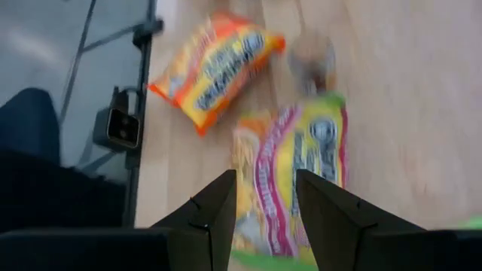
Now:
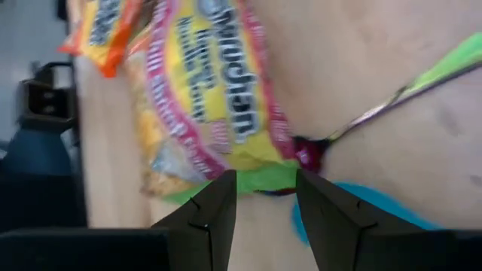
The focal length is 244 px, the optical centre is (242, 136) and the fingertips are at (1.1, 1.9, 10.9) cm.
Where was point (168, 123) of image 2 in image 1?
[265, 204]
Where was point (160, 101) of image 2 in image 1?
[263, 185]
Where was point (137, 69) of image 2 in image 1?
[244, 145]
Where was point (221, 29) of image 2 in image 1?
[326, 153]
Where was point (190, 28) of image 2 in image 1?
[303, 143]
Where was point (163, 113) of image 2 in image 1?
[264, 196]
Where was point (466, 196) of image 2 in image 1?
out of view
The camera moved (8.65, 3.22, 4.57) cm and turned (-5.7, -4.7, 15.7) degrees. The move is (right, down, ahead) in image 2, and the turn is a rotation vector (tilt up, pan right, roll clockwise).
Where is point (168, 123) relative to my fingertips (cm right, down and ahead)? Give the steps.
Match in image 1: (265, 204)
Lens distortion: small
With the camera's turn undone = (265, 204) rotated by (5.7, 4.7, -15.7) degrees = (299, 168)
Disparity in x = 299 − 168 = 131 px
Pixels from centre = 299 − 242 = 57 px
Depth = (focal length × move right − pixels from centre × move ahead) / disparity = (244 × 8.65 − 57 × 4.57) / 131 = (2110.6 − 260.49) / 131 = 1850.11 / 131 = 14.1 cm
Right of the camera = (x − centre x) × depth / focal length = (168 − 242) × 14.1 / 244 = -4.3 cm
Down from the camera = (y − centre y) × depth / focal length = (123 − 136) × 14.1 / 244 = -0.8 cm
Offset = (right, down, depth) − fingertips = (-4.3, -0.8, 14.1) − (1.1, 1.9, 10.9) = (-5.4, -2.7, 3.2) cm
Between the fingers? no
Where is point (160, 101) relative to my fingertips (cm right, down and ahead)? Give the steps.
Match in image 1: (263, 185)
Lens distortion: small
With the camera's turn undone = (263, 185) rotated by (5.7, 4.7, -15.7) degrees = (292, 151)
Disparity in x = 292 − 160 = 132 px
Pixels from centre = 292 − 242 = 50 px
Depth = (focal length × move right − pixels from centre × move ahead) / disparity = (244 × 8.65 − 50 × 4.57) / 132 = (2110.6 − 228.5) / 132 = 1882.1 / 132 = 14.3 cm
Right of the camera = (x − centre x) × depth / focal length = (160 − 242) × 14.3 / 244 = -4.8 cm
Down from the camera = (y − centre y) × depth / focal length = (101 − 136) × 14.3 / 244 = -2.1 cm
Offset = (right, down, depth) − fingertips = (-4.8, -2.1, 14.3) − (1.1, 1.9, 10.9) = (-5.9, -4.0, 3.4) cm
Between the fingers? no
